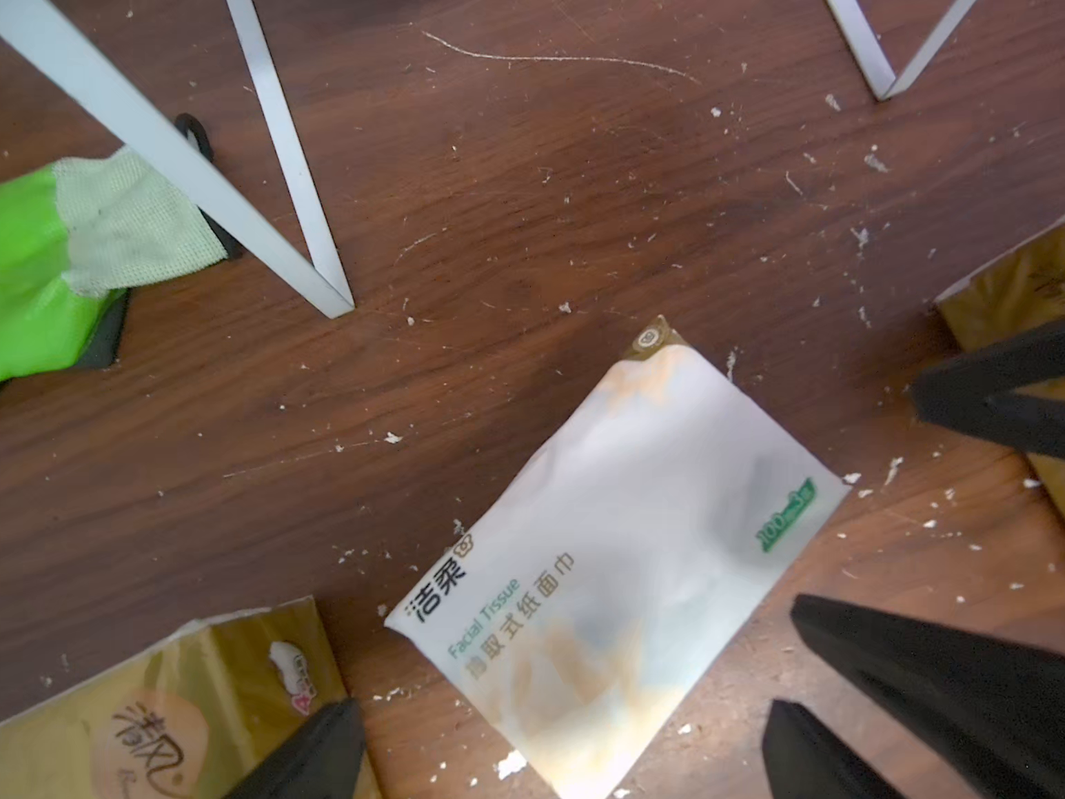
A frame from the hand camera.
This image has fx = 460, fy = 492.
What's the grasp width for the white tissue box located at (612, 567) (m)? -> approximately 0.081 m
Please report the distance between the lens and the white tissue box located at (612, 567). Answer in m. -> approximately 0.143 m
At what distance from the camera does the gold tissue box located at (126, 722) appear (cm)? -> approximately 12.0 cm
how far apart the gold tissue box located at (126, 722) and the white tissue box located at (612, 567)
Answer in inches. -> approximately 5.3 in
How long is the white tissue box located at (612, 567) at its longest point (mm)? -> approximately 125 mm
